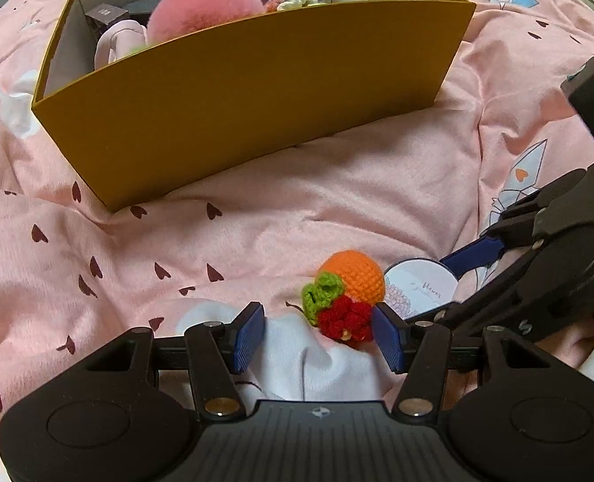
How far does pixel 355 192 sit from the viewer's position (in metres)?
0.229

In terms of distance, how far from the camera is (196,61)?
145 millimetres

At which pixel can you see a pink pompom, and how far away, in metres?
(206,4), 0.148 metres

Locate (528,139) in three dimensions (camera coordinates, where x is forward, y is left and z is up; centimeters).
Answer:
(21.5, -19.1, 8.4)

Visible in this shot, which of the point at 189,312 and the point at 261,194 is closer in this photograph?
the point at 189,312

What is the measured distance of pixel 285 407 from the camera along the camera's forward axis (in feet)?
0.194

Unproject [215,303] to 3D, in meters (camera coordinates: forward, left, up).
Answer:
(0.163, 0.042, -0.032)

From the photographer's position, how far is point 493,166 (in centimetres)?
23.3

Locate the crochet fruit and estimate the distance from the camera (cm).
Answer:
(344, 297), 16.5 cm

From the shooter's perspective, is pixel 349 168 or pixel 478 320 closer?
pixel 478 320

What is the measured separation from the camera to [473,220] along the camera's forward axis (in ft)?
0.771

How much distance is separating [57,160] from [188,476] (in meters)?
0.247

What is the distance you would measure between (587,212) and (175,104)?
217 mm

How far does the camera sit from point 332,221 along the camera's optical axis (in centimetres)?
22.9

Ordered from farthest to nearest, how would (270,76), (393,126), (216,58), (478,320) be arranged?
(393,126) → (270,76) → (216,58) → (478,320)

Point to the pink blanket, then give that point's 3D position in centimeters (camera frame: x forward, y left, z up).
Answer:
(274, 211), at (22.8, 1.6, 2.0)

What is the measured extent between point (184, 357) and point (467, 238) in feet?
0.728

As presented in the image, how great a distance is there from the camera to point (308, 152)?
23.9cm

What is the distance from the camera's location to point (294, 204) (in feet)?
0.749

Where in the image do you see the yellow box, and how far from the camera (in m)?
[252,92], 0.180 m

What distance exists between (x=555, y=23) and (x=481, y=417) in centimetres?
40.4
